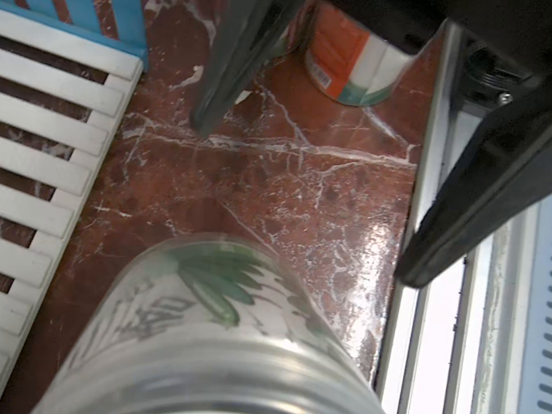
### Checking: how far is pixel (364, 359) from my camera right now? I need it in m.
About 0.287 meters

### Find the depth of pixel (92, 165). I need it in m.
About 0.279 meters

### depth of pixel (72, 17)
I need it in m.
About 0.301 meters

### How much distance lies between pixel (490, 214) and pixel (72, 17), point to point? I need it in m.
About 0.308 meters

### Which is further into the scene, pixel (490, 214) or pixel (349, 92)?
Pixel (349, 92)

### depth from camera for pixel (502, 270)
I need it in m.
About 0.331 meters

